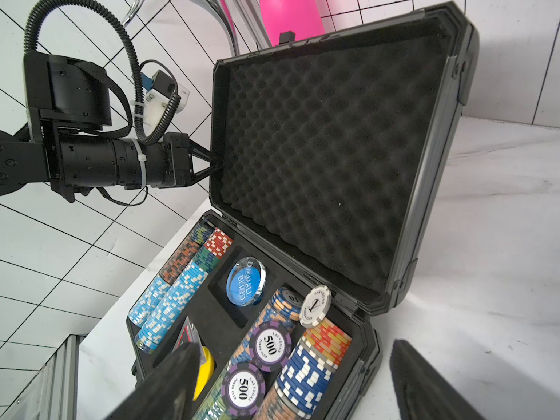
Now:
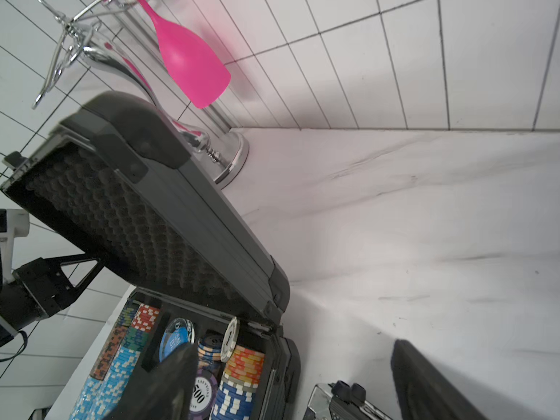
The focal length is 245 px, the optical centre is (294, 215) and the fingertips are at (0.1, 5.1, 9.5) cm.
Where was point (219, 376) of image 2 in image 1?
[294, 337]
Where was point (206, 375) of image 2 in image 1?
[281, 330]
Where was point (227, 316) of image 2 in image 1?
[313, 278]
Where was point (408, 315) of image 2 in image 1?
[531, 341]
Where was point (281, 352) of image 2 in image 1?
[372, 344]
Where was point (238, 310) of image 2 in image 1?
[328, 279]
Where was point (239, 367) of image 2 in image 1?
[324, 341]
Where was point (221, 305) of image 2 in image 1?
[310, 265]
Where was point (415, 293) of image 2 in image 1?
[542, 318]
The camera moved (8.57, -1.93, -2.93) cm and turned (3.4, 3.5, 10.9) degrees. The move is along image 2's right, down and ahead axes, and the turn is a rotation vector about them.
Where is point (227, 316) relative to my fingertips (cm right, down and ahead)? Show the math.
Same point in image 1: (313, 278)
Lens distortion: small
Without the rotation = (313, 278) rotated by (-3.4, -3.5, -10.9) degrees = (311, 290)
Parallax in x = 311 − 227 = 84 px
Pixels from centre = 311 − 294 = 17 px
Depth = (focal length × move right − pixels from centre × move ahead) / parallax = (245 × 8.57 − 17 × (-2.93)) / 84 = (2099.65 − (-49.81)) / 84 = 2149.46 / 84 = 25.6 cm
Right of the camera ≈ -6.9 cm
Down from the camera ≈ 9.8 cm
Offset = (right, down, depth) − fingertips = (-6.9, 9.8, 25.6) − (0.1, 5.1, 9.5) = (-7.0, 4.7, 16.1) cm
Between the fingers? no
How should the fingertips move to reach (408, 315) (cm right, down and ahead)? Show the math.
Same point in image 1: (531, 341)
Lens distortion: small
Without the rotation = (531, 341) rotated by (-3.4, -3.5, -10.9) degrees = (529, 307)
Parallax in x = 529 − 408 = 121 px
Pixels from centre = 529 − 294 = 235 px
Depth = (focal length × move right − pixels from centre × move ahead) / parallax = (245 × 8.57 − 235 × (-2.93)) / 121 = (2099.65 − (-688.55)) / 121 = 2788.2 / 121 = 23.0 cm
Right of the camera ≈ 10.8 cm
Down from the camera ≈ 8.8 cm
Offset = (right, down, depth) − fingertips = (10.8, 8.8, 23.0) − (0.1, 5.1, 9.5) = (10.7, 3.7, 13.5) cm
Between the fingers? no
